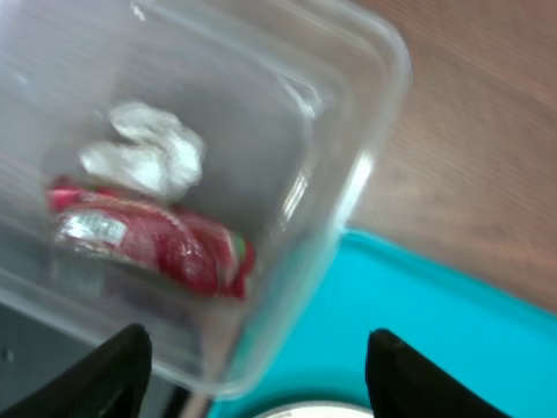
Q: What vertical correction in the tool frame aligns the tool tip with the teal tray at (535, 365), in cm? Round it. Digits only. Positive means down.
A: +15
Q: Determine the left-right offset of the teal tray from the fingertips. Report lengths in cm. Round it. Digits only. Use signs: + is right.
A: +20
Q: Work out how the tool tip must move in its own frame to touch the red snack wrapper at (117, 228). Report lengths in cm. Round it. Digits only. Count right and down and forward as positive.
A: -8, +3, +12
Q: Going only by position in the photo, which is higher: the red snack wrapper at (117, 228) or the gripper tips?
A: the red snack wrapper at (117, 228)
